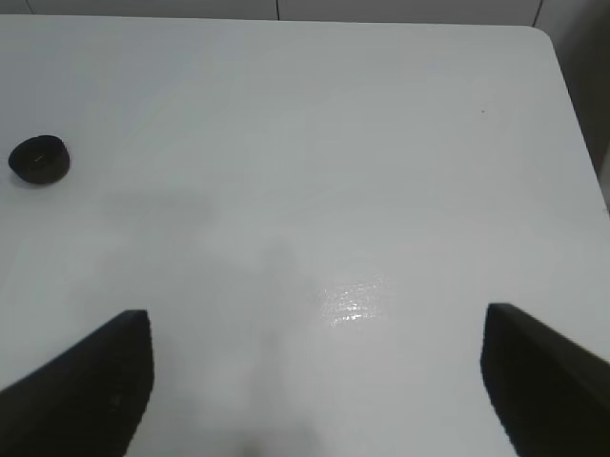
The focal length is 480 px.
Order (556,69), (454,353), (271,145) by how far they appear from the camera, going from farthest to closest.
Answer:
1. (556,69)
2. (271,145)
3. (454,353)

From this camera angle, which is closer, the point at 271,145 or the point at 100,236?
the point at 100,236

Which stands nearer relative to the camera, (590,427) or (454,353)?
(590,427)

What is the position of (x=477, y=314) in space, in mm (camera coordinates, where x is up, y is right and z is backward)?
(-84, 140, -392)

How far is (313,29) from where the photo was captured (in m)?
0.638

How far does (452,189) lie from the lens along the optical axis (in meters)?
0.471

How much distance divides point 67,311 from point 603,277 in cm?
45.1

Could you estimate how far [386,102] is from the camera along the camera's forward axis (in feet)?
1.801

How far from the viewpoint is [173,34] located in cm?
63.0

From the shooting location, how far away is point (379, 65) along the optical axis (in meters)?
0.591

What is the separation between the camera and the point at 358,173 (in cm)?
48.3

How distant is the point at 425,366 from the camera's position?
36.6 centimetres

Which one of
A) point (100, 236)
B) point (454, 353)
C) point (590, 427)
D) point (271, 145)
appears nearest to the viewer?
point (590, 427)

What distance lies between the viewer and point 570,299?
39.9 cm

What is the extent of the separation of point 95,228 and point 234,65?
0.269 m

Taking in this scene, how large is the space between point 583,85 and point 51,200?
80.9 centimetres

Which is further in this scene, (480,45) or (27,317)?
(480,45)

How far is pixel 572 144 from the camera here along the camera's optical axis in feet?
1.670

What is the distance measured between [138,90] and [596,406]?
569mm

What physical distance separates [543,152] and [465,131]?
0.265 feet

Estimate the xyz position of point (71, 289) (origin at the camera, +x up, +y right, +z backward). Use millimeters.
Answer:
(-66, -196, -405)

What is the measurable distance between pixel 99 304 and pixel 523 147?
0.440 metres

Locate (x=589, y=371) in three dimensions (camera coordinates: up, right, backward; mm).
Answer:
(-28, 50, -84)
